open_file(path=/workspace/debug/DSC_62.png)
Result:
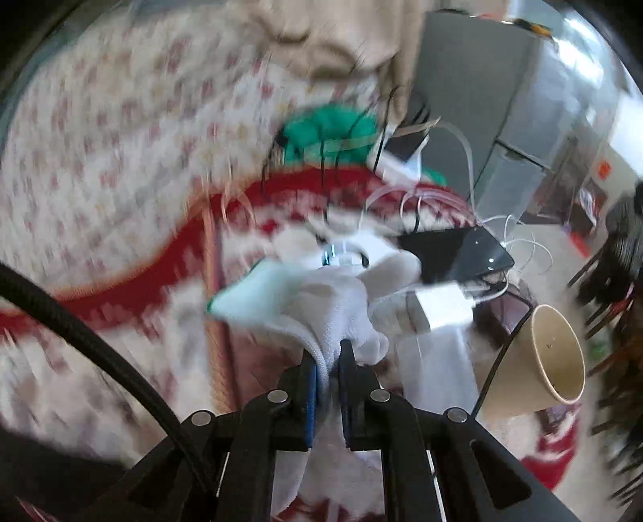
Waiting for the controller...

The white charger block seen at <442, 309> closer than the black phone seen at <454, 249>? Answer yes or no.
Yes
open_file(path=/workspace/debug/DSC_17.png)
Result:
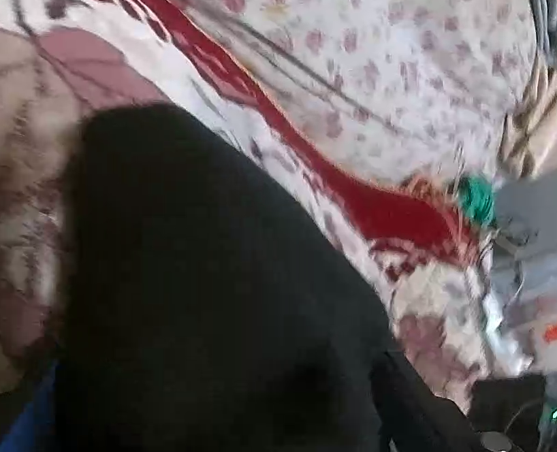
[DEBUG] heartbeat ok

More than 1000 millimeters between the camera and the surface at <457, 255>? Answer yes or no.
No
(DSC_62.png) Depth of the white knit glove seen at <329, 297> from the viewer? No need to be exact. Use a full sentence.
The z-distance from the camera to the white knit glove seen at <329, 297> is 127 millimeters.
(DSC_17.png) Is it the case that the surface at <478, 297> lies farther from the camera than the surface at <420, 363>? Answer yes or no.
Yes
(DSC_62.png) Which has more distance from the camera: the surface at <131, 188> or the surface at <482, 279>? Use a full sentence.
Of the surface at <482, 279> and the surface at <131, 188>, the camera is farther from the surface at <131, 188>.
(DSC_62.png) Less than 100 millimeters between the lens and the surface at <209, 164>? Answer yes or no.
No
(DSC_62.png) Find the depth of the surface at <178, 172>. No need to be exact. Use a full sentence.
The surface at <178, 172> appears at a camera distance of 328 millimeters.
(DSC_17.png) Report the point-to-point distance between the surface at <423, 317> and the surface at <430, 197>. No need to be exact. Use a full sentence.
The 3D distance between the surface at <423, 317> and the surface at <430, 197> comes to 237 millimeters.
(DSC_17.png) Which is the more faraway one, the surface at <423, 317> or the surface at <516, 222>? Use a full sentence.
Between the surface at <423, 317> and the surface at <516, 222>, the one lying at greater depth is the surface at <516, 222>.
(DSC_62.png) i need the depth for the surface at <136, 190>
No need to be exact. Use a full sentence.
The surface at <136, 190> sits 314 millimeters from the camera.
